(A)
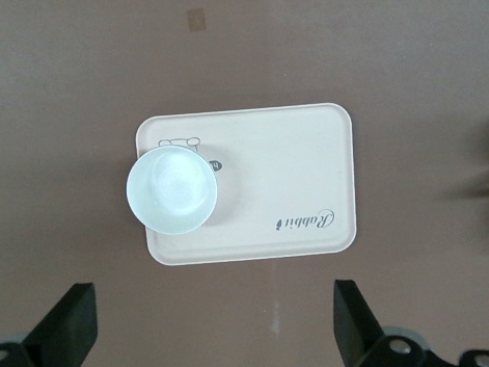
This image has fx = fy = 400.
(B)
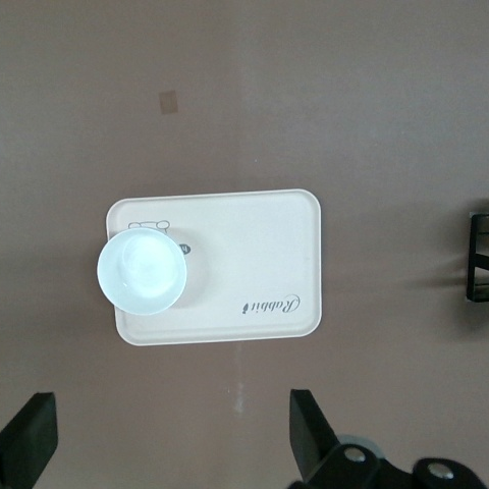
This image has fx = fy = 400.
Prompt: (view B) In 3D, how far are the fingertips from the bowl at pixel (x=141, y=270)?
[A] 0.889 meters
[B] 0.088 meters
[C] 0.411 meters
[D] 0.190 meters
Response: C

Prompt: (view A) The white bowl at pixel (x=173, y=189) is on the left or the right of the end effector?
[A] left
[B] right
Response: A

